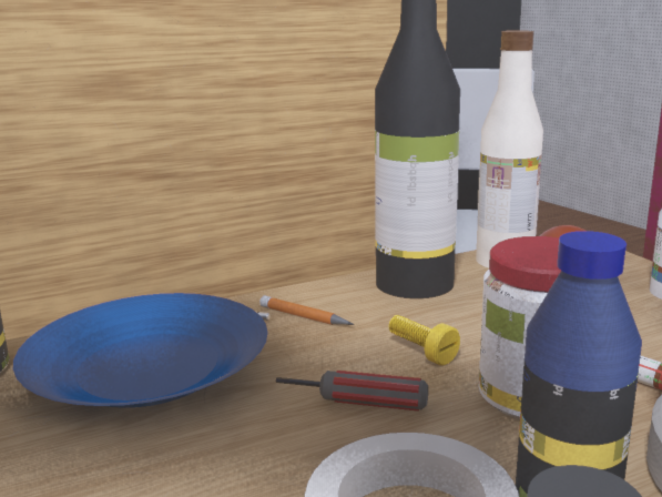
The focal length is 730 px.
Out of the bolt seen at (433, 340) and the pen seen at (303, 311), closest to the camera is the bolt.
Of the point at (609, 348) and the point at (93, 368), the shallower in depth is the point at (609, 348).
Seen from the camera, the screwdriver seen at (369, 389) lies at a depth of four hundred eighty-nine millimetres.
